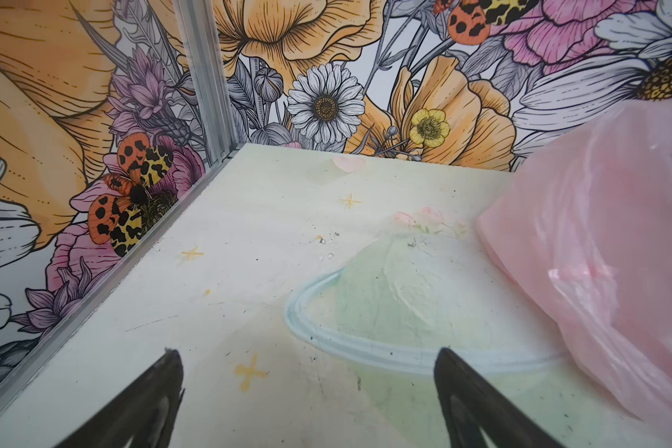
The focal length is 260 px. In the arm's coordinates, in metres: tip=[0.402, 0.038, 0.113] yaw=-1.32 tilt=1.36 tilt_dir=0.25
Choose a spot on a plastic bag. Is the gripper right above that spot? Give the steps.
Plastic bag: at (581, 231)
Where the gripper would land: (308, 446)
Error right in the picture ≈ 0.186 m
Error up in the picture ≈ 0.088 m
Picture right, in the arm's axes = (cos(yaw), sin(yaw)) = (cos(-1.32), sin(-1.32)) = (0.248, -0.969)
Picture up, in the arm's axes = (-sin(yaw), cos(yaw)) = (0.969, 0.248)
Move = error right · picture right + error up · picture up = 0.186 · (0.248, -0.969) + 0.088 · (0.969, 0.248) = (0.131, -0.158) m
Goal = tip + move = (0.402, 0.038) + (0.131, -0.158) = (0.533, -0.120) m
Length of the move = √(0.131² + (-0.158)²) = 0.205 m
Lined up (within 0.02 m)? 0.205 ≥ 0.02, so no
